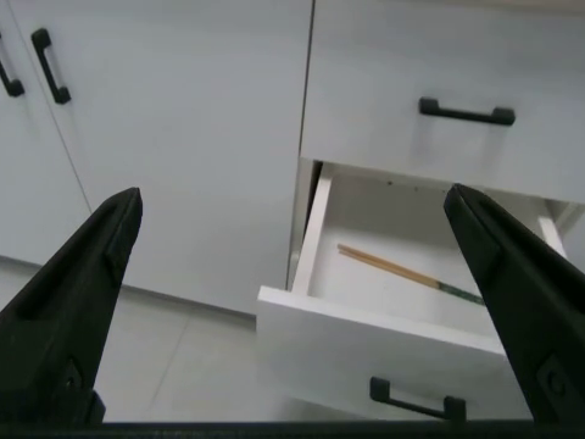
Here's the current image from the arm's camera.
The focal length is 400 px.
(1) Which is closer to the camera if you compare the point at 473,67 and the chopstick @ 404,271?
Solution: point at 473,67
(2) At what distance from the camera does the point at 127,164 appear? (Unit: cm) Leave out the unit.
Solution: 63.7
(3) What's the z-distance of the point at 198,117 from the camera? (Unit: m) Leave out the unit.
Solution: 0.557
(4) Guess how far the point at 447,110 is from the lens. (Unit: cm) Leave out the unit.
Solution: 47.2
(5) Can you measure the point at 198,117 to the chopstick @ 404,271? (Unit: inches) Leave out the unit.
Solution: 15.7
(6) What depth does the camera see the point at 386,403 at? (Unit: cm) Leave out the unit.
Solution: 45.9
